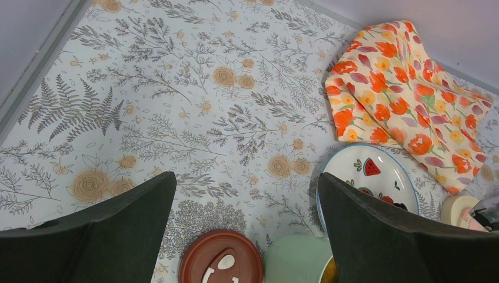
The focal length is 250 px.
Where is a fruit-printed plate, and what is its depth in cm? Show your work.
Pixel: (361, 164)
Edge pixels: (336, 152), (414, 191)
Span in pixels = √((414 − 336)² + (191 − 152)²) = 87 px
Actual span ≈ 16.5 cm
Depth = focal length × actual span ÷ span in pixels = 250 × 16.5 ÷ 87 = 47.4 cm
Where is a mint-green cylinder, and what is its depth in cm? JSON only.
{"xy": [298, 254], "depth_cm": 29.6}
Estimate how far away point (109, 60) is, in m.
0.394
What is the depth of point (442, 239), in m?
0.054
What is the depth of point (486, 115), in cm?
61.4
